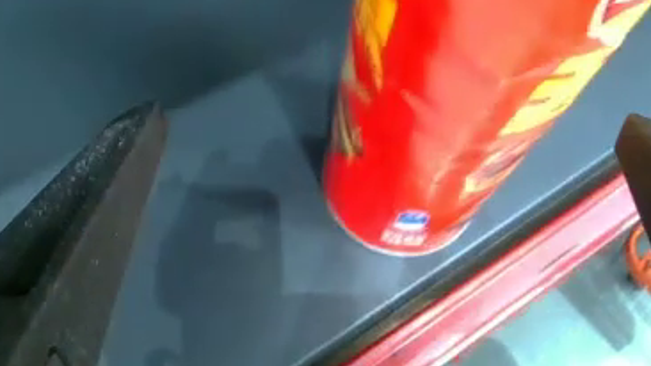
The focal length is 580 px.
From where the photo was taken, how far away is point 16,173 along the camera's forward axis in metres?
0.244

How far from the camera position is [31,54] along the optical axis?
266 millimetres

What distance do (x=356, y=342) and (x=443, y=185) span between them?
0.080 m

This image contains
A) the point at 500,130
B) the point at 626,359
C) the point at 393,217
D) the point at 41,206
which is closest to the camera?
the point at 41,206

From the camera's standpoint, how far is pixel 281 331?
0.745 ft

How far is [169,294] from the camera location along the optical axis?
9.05 inches

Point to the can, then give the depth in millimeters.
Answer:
(468, 45), 126 millimeters

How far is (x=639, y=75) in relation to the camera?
0.289 metres

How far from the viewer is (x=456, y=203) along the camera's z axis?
0.654 ft

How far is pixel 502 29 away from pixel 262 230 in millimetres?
149

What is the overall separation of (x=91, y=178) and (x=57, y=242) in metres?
0.016

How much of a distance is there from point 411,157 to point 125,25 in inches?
6.75

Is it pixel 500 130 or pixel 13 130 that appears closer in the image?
pixel 500 130

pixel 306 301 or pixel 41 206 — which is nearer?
pixel 41 206

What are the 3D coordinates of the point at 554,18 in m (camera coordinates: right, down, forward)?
(0.046, -0.033, 0.113)

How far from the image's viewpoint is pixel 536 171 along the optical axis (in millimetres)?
261

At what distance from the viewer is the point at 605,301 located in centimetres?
130.1

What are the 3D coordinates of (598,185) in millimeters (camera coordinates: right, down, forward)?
(127, 1, 265)
